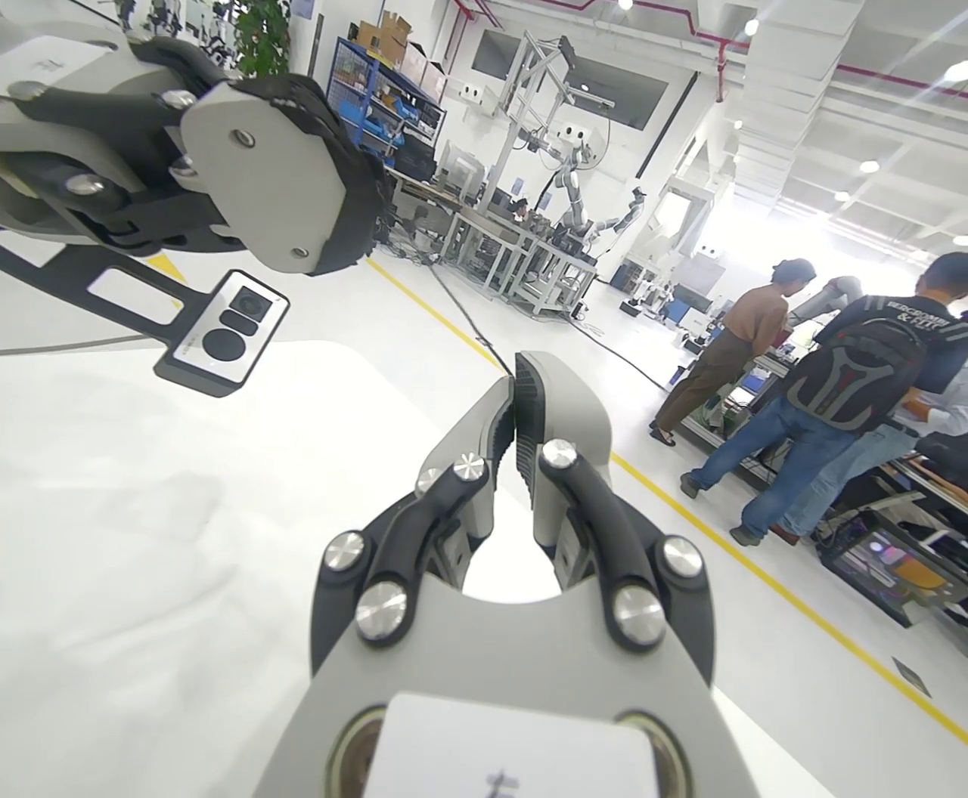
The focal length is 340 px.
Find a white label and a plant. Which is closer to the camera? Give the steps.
White label: pixel (439, 746), depth ≈ 4.2 cm
Plant: pixel (260, 23), depth ≈ 362.7 cm
Comparison: 4.2 < 362.7
Closer: white label
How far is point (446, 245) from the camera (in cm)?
394.5
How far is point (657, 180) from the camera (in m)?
4.83
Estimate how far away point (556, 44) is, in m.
3.27
